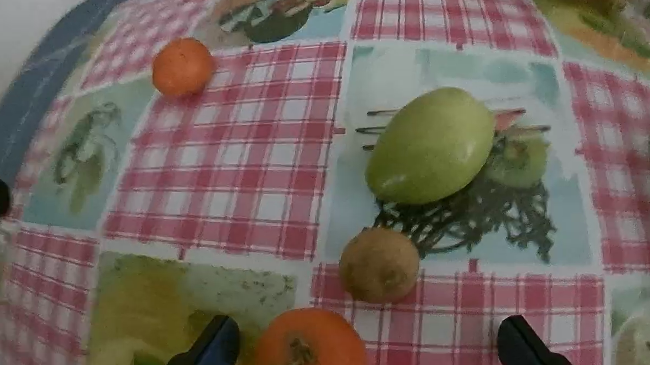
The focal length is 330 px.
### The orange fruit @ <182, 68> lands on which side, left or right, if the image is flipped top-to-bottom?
left

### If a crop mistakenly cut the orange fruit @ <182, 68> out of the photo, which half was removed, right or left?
left

